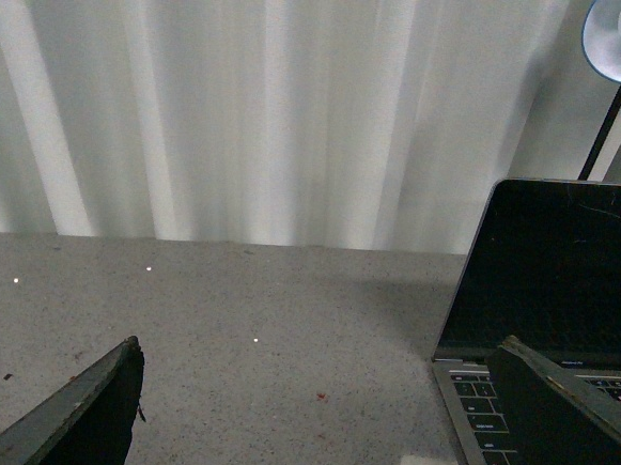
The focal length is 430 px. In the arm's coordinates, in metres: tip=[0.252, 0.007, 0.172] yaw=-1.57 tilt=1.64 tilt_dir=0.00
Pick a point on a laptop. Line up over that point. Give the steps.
Laptop: pixel (536, 290)
Where the gripper would land: below the image
Offset right in the image ≈ 0.224 m
Offset up in the image ≈ 0.243 m
Image right, in the arm's axes = (cos(yaw), sin(yaw)) = (cos(-1.57), sin(-1.57)) = (0.001, -1.000)
Image up, in the arm's axes = (-sin(yaw), cos(yaw)) = (1.000, 0.001)
Move = offset right × image right + offset up × image up = 0.224 × (0.001, -1.000) + 0.243 × (1.000, 0.001) = (0.243, -0.224) m
New position = tip + move = (0.252, 0.007) + (0.243, -0.224) = (0.495, -0.217) m
Length of the move = √(0.243² + (-0.224)²) = 0.330 m
Already lined up (within 0.02 m)? 0.330 ≥ 0.02, so no
